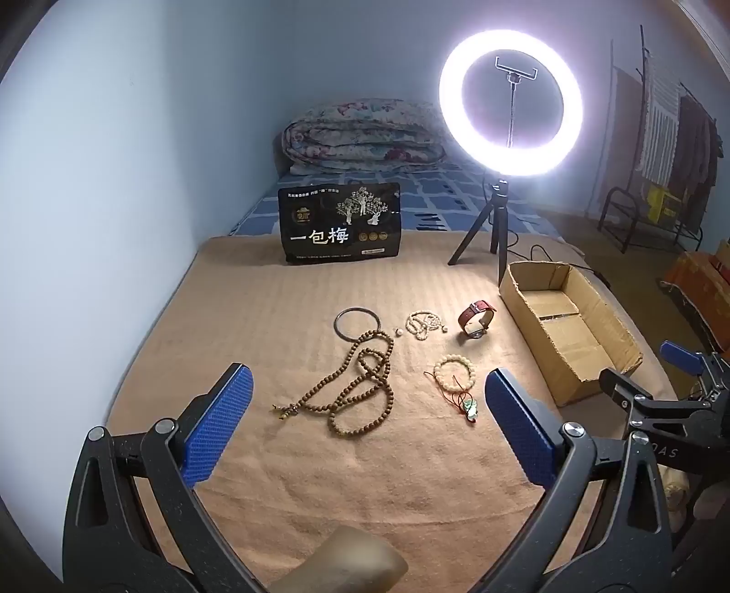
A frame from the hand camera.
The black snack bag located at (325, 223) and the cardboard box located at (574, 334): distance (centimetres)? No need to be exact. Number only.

50

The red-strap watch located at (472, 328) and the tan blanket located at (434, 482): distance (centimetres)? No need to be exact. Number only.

24

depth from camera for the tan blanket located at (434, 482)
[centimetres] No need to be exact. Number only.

24

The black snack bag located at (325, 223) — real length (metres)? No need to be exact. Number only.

0.24

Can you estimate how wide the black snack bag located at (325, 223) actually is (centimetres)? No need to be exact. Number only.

15

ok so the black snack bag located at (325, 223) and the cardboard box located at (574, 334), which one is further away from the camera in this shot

black snack bag

